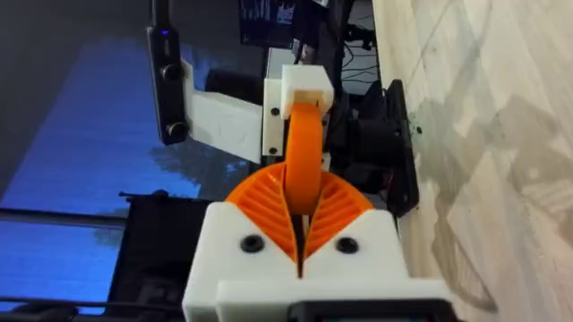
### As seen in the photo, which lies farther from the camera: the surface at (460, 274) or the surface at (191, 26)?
The surface at (191, 26).

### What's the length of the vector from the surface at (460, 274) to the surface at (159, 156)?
About 2.47 meters.

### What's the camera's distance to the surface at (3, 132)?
About 2.37 meters.

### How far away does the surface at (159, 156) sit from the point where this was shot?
About 2.49 meters.

